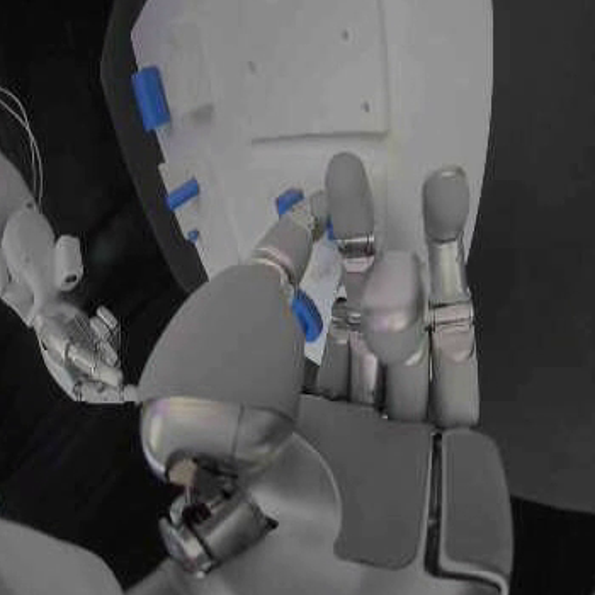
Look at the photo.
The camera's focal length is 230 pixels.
Give the pixel coordinates of a small blue peg.
(306, 313)
Where along the depth axis is the surface at (470, 164), counting from the camera? Answer in centimetres. Number only.
8.5
Estimate the distance between the camera and the surface at (361, 101). Answer in centimetres. Number only.
10.1
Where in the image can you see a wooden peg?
Not found.
